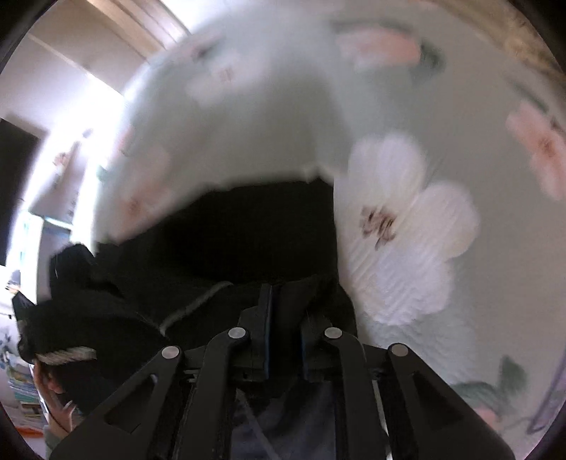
Operator: Report the depth value at point [461, 252]. [cm]
Robot: 13.6 cm
Operator: Out of point [305, 352] and point [441, 302], which one is the farther away?
Robot: Point [441, 302]
Operator: Compute the depth difference, point [204, 122] minus point [446, 320]. [cm]
Robot: 15.0 cm
